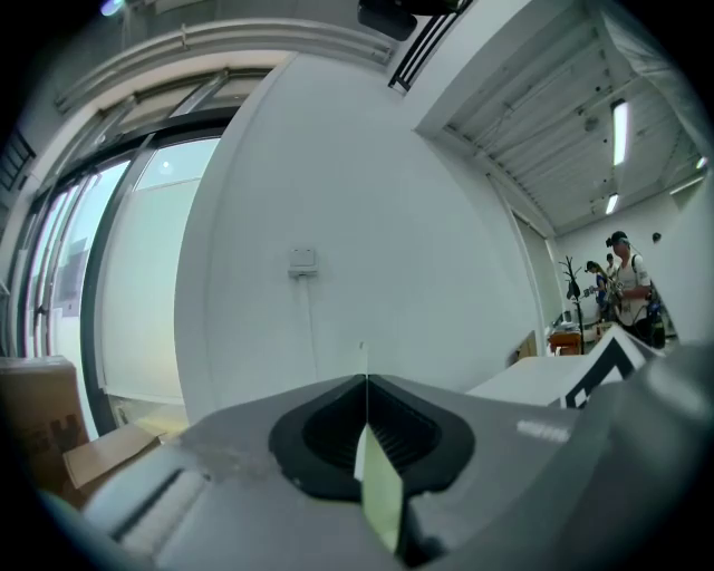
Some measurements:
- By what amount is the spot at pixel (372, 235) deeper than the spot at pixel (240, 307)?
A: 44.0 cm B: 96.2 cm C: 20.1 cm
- C
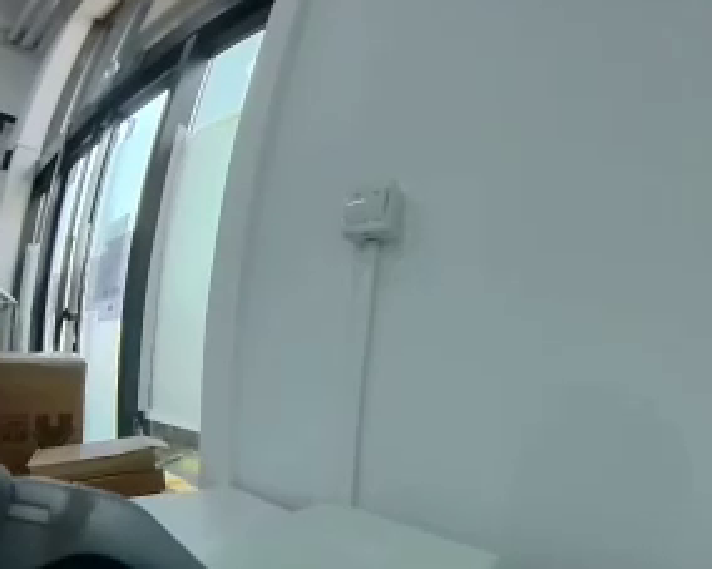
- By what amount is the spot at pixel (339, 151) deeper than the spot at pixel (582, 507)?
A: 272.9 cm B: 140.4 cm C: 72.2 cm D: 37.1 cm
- D
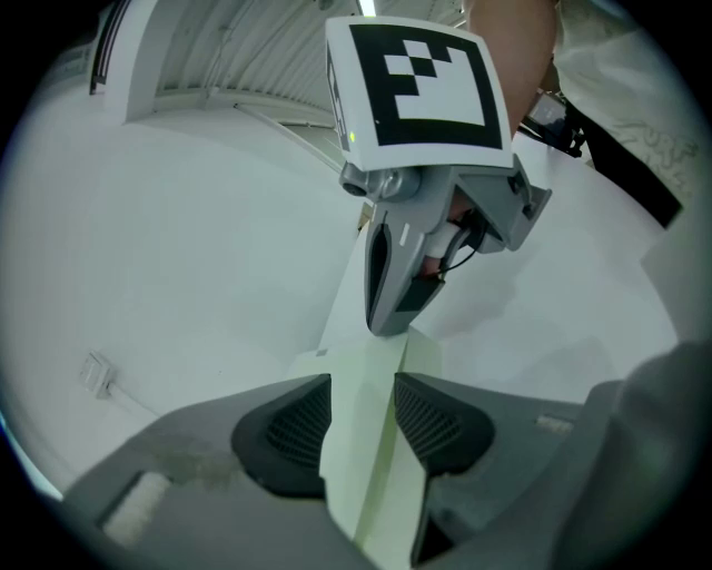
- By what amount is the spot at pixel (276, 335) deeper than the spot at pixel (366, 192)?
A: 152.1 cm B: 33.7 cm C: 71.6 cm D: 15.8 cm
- B
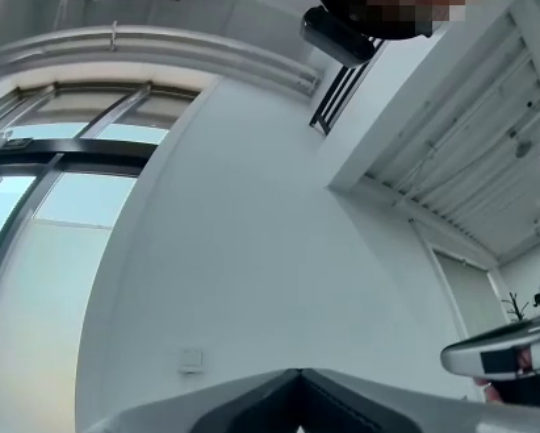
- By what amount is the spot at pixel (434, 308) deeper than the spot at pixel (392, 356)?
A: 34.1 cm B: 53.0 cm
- A
